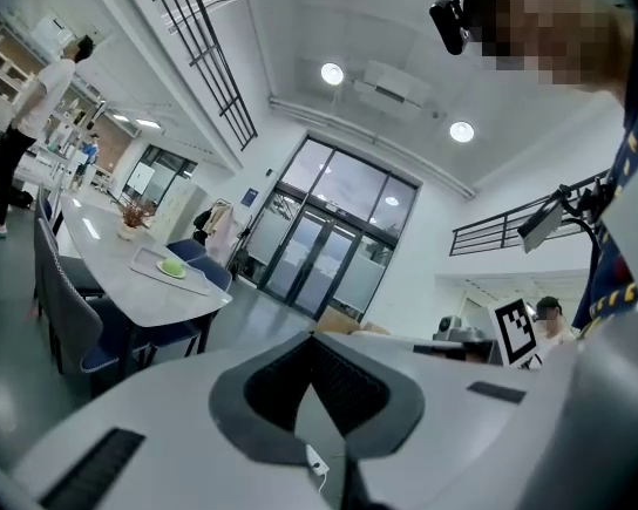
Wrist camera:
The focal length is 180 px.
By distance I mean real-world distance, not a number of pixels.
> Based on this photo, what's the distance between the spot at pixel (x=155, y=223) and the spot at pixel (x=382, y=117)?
6.50 metres
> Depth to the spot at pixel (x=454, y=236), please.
4.10 metres
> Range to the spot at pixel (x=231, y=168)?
3.87 metres
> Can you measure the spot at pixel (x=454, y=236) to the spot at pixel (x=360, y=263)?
2.70 metres
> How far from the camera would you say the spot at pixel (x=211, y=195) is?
4.03 metres
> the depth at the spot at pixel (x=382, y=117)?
3.84 metres
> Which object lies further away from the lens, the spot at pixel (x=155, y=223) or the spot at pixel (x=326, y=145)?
The spot at pixel (x=326, y=145)
